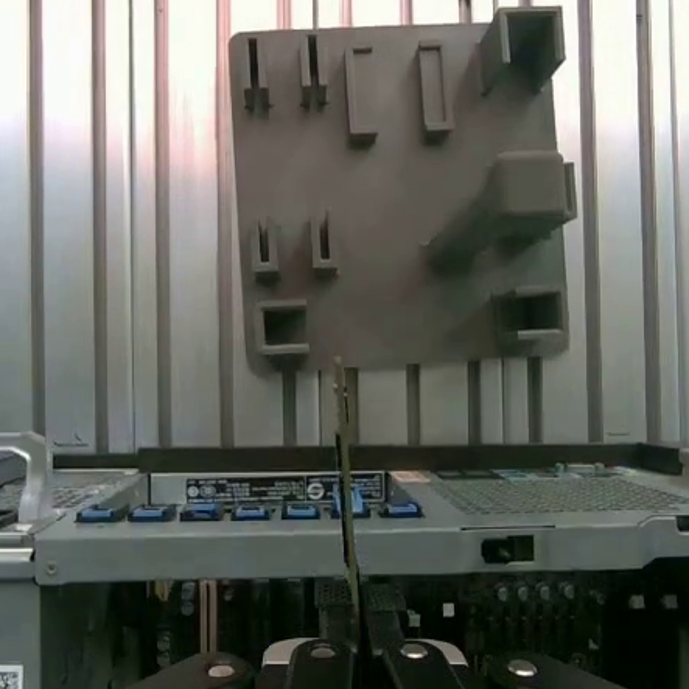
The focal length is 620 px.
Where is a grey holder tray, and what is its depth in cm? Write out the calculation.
Location: (406, 182)
Edge pixels: (392, 28), (418, 363)
Size in pixels = sqrt((418 - 392)^2 + (363 - 28)^2) = 336 px
Physical size ≈ 21.5 cm
Distance from the camera = focal length * physical size / size in pixels = 620 * 21.5 / 336 = 39.7 cm
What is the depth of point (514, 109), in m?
0.394
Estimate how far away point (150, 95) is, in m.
0.393
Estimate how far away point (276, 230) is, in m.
0.367
